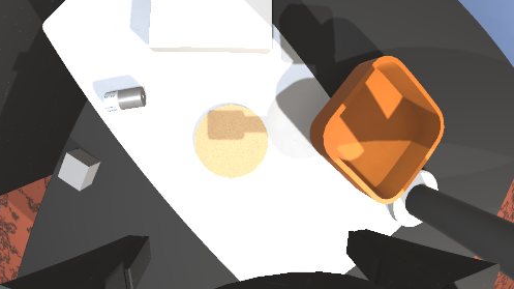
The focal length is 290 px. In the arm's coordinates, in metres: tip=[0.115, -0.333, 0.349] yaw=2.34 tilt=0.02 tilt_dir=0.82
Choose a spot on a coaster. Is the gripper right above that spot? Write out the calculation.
Coaster: at (231, 141)
Going straight down, the gripper lands at: (232, 150)
Error right in the image ≈ -0.003 m
Error up in the image ≈ 0.011 m
Image right, in the arm's axes = (cos(yaw), sin(yaw)) = (cos(2.34), sin(2.34)) = (-0.696, 0.718)
Image up, in the arm's axes = (-sin(yaw), cos(yaw)) = (-0.718, -0.696)
Move = error right × image right + error up × image up = -0.003 × (-0.696, 0.718) + 0.011 × (-0.718, -0.696) = (-0.006, -0.010) m
Goal = tip + move = (0.115, -0.333) + (-0.006, -0.010) = (0.109, -0.343) m
Distance to move = √((-0.006)² + (-0.010)²) = 0.012 m
Lined up (within 0.02 m)? 0.012 < 0.02, so yes
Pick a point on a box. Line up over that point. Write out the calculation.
Box: at (211, 11)
Going straight down, the gripper lands at: (232, 150)
Error right in the image ≈ -0.026 m
Error up in the image ≈ 0.170 m
Image right, in the arm's axes = (cos(yaw), sin(yaw)) = (cos(2.34), sin(2.34)) = (-0.696, 0.718)
Image up, in the arm's axes = (-sin(yaw), cos(yaw)) = (-0.718, -0.696)
Move = error right × image right + error up × image up = -0.026 × (-0.696, 0.718) + 0.170 × (-0.718, -0.696) = (-0.104, -0.137) m
Goal = tip + move = (0.115, -0.333) + (-0.104, -0.137) = (0.011, -0.470) m
Distance to move = √((-0.104)² + (-0.137)²) = 0.172 m
Lined up to begin with (within 0.02 m)? 0.172 ≥ 0.02, so no
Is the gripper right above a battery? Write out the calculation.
Battery: at (124, 98)
Going straight down, the gripper lands at: (232, 150)
Error right in the image ≈ -0.135 m
Error up in the image ≈ 0.066 m
Image right, in the arm's axes = (cos(yaw), sin(yaw)) = (cos(2.34), sin(2.34)) = (-0.696, 0.718)
Image up, in the arm's axes = (-sin(yaw), cos(yaw)) = (-0.718, -0.696)
Move = error right × image right + error up × image up = -0.135 × (-0.696, 0.718) + 0.066 × (-0.718, -0.696) = (0.047, -0.143) m
Goal = tip + move = (0.115, -0.333) + (0.047, -0.143) = (0.162, -0.476) m
Distance to move = √(0.047² + (-0.143)²) = 0.151 m
Lined up (within 0.02 m)? 0.151 ≥ 0.02, so no
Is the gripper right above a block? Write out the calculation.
Block: at (79, 169)
Going straight down, the gripper lands at: (232, 150)
Error right in the image ≈ -0.199 m
Error up in the image ≈ -0.023 m
Image right, in the arm's axes = (cos(yaw), sin(yaw)) = (cos(2.34), sin(2.34)) = (-0.696, 0.718)
Image up, in the arm's axes = (-sin(yaw), cos(yaw)) = (-0.718, -0.696)
Move = error right × image right + error up × image up = -0.199 × (-0.696, 0.718) + (-0.023) × (-0.718, -0.696) = (0.155, -0.127) m
Goal = tip + move = (0.115, -0.333) + (0.155, -0.127) = (0.270, -0.460) m
Distance to move = √(0.155² + (-0.127)²) = 0.200 m
Lined up (within 0.02 m)? 0.200 ≥ 0.02, so no
